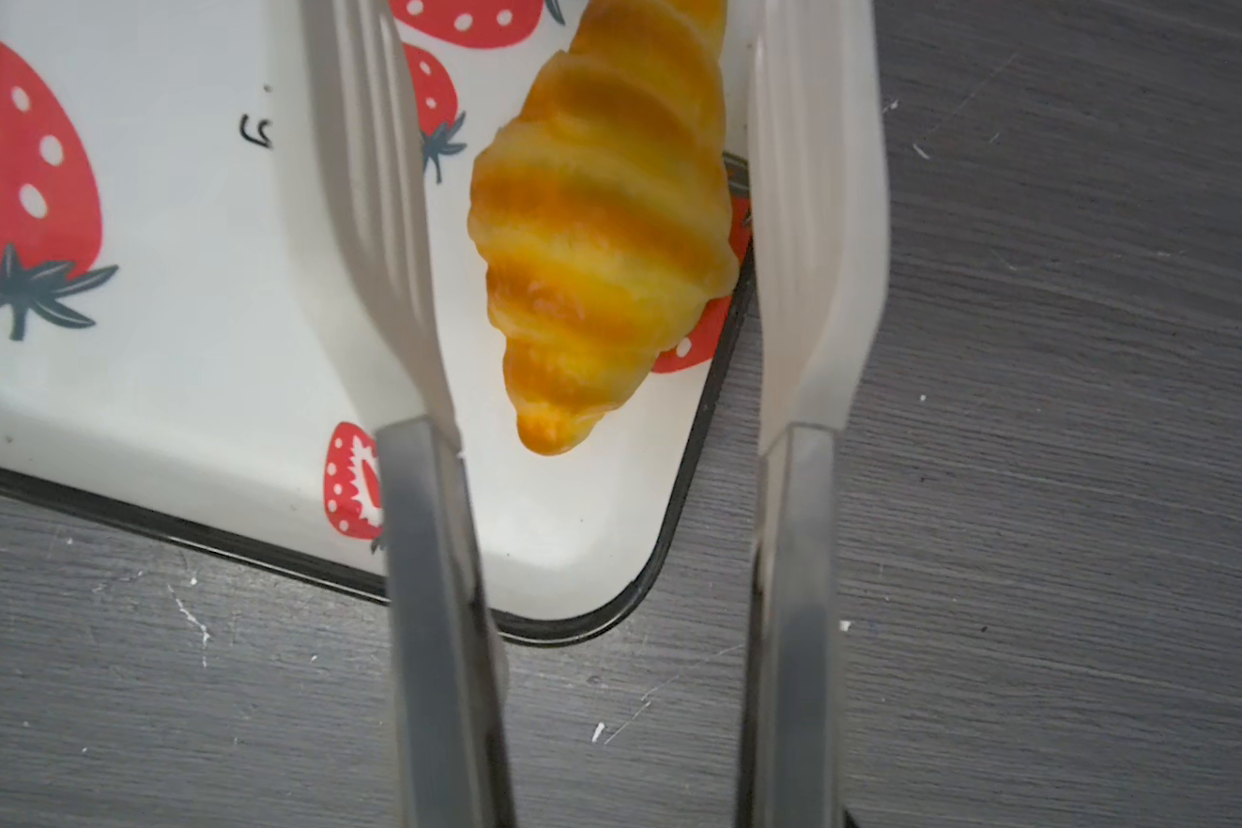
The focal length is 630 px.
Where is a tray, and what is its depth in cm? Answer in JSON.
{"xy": [149, 421], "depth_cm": 21.4}
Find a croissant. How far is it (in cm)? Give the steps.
Pixel: (608, 195)
Opposite edges: (470, 192), (726, 180)
Size in the image = sqrt((726 - 470)^2 + (192 - 180)^2) = 256 px
Real size: about 7.3 cm
Depth = focal length * real size / size in the image = 630 * 7.3 / 256 = 18.0 cm
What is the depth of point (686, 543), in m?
0.239
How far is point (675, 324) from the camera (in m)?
0.187
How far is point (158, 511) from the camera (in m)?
0.215
